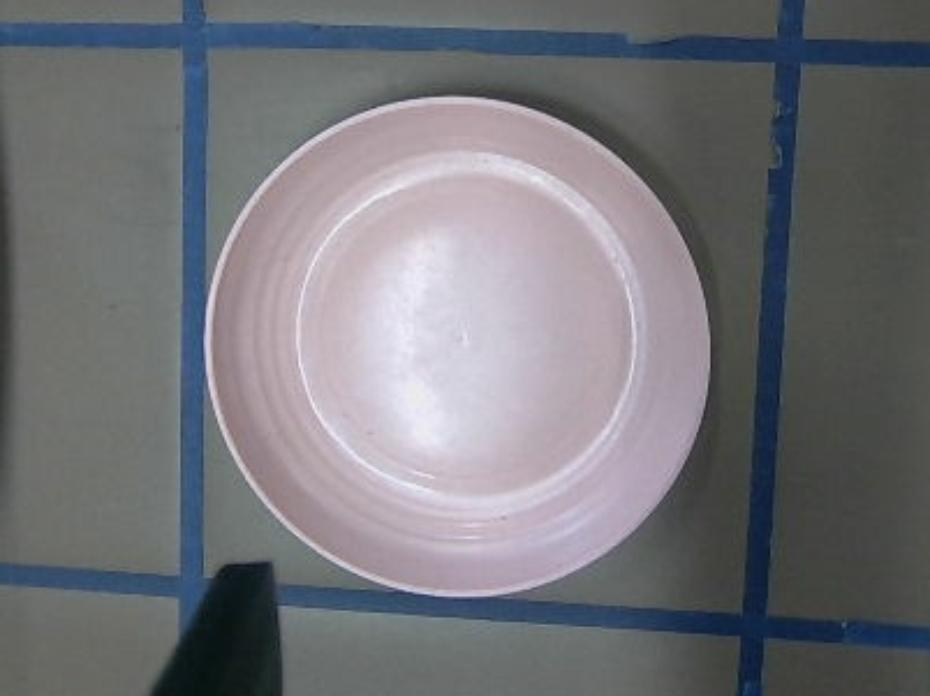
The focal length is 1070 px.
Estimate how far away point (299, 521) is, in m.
0.45
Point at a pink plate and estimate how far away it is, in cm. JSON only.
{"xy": [459, 324], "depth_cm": 45.1}
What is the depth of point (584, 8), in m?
0.44
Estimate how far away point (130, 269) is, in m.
0.46
